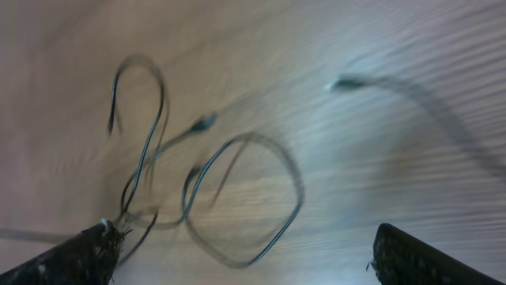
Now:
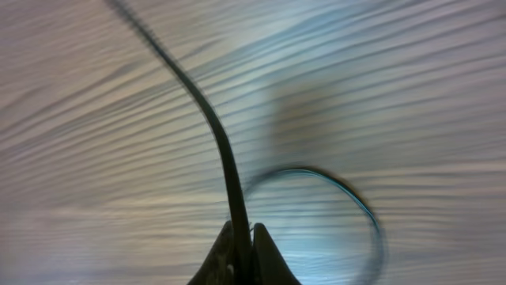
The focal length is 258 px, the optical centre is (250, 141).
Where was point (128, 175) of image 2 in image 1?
[164, 186]
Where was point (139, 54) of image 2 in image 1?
[168, 123]
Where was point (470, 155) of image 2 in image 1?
[333, 170]
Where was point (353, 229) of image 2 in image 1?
[277, 217]
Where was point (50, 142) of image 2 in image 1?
[129, 169]
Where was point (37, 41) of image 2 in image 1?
[126, 119]
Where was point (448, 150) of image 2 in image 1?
[320, 167]
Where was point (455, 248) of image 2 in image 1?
[336, 230]
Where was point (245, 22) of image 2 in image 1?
[212, 105]
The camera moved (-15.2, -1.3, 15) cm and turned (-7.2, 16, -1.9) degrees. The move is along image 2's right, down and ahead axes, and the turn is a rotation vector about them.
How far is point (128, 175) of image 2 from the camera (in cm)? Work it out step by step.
In image 1: (164, 186)
Lens distortion: small
Without the rotation = (164, 186) rotated by (7.2, -16, 1.9) degrees = (74, 153)
Parallax in x = 74 - 128 = -54 px
Pixels from centre = 74 - 250 = -176 px
Depth = (focal length * move right - pixels from centre * move ahead) / parallax = (258 * (-15.2) - (-176) * 15) / (-54) = (-3921.6 - (-2640)) / (-54) = -1281.6 / (-54) = 23.7 cm
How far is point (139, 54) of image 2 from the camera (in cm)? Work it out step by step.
In image 1: (168, 123)
Lens distortion: small
Without the rotation = (168, 123) rotated by (7.2, -16, 1.9) degrees = (77, 80)
Parallax in x = 77 - 139 = -62 px
Pixels from centre = 77 - 250 = -173 px
Depth = (focal length * move right - pixels from centre * move ahead) / parallax = (258 * (-15.2) - (-173) * 15) / (-62) = (-3921.6 - (-2595)) / (-62) = -1326.6 / (-62) = 21.4 cm
